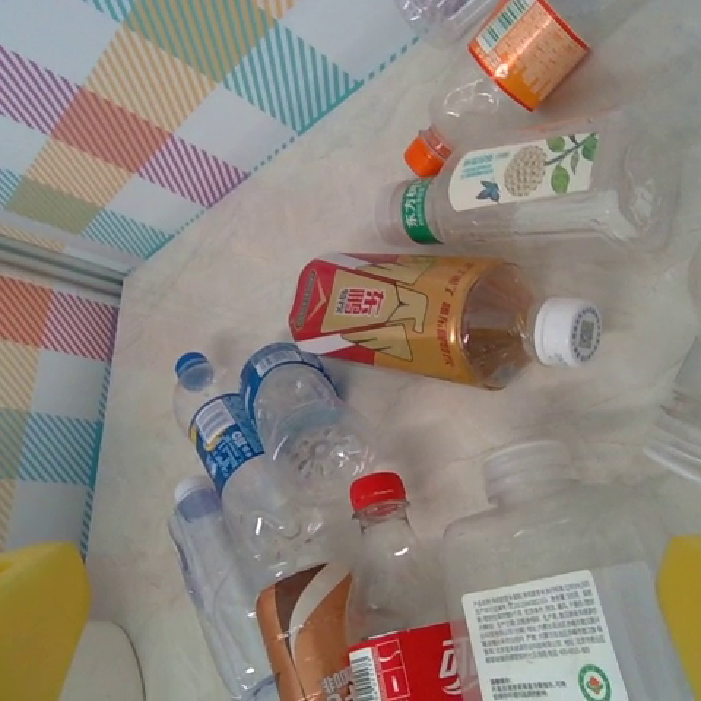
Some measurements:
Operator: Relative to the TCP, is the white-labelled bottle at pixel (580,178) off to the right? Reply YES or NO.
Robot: YES
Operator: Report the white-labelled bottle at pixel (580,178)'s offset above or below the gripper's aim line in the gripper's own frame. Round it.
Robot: 3 cm up.
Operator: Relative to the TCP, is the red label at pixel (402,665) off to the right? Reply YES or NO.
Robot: YES
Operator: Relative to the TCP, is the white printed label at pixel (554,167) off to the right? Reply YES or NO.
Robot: YES
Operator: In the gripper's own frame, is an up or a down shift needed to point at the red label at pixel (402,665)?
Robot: Down.
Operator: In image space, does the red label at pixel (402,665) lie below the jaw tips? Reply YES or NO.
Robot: YES.
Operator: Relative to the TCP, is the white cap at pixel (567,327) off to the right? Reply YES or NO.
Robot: YES
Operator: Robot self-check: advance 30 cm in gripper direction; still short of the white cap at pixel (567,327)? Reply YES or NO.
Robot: NO
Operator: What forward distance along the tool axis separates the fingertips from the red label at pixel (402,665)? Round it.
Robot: 10 cm.
